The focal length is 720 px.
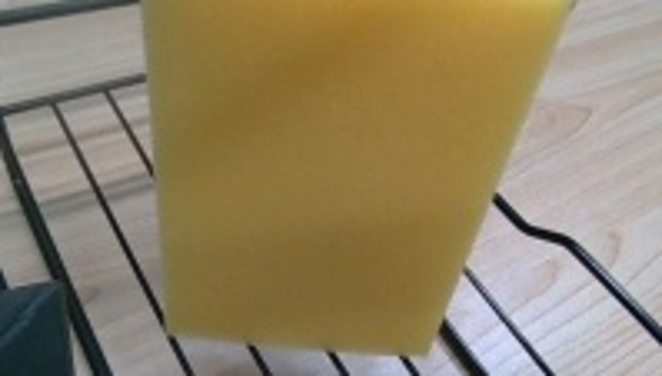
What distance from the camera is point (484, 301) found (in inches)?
9.83

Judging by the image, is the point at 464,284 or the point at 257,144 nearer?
the point at 257,144

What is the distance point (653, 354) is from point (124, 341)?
17.7cm

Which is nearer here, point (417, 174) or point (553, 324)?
point (417, 174)

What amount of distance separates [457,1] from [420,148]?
3.0 cm

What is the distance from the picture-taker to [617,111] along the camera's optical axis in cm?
33.4

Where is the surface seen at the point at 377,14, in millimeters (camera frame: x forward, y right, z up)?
(120, 8, 27)

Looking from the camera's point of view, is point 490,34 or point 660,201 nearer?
point 490,34

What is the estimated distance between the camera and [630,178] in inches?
11.99

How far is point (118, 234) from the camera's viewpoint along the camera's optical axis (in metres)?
0.246

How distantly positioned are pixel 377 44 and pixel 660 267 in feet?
0.647

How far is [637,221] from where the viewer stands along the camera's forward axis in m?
0.287

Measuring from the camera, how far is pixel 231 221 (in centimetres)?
15.2

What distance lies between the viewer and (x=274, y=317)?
174mm

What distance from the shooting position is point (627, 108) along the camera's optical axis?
1.109 feet

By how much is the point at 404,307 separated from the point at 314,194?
42mm

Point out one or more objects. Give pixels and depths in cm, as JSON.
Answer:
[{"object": "yellow sponge", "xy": [344, 111], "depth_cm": 13.3}]

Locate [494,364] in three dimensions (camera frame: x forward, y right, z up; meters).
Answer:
(0.231, 0.054, -0.058)
